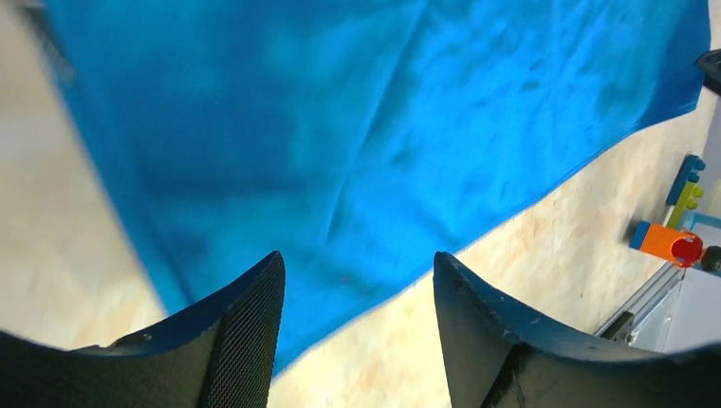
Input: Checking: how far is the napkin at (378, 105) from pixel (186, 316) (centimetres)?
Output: 13cm
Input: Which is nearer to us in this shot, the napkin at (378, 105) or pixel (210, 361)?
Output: Pixel (210, 361) is closest.
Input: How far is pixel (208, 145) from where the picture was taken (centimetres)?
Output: It's 15cm away.
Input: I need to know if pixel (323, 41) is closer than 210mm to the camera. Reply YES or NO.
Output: YES
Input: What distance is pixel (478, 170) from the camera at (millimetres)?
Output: Somewhere near 253mm.
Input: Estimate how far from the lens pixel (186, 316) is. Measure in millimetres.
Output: 89mm or so.
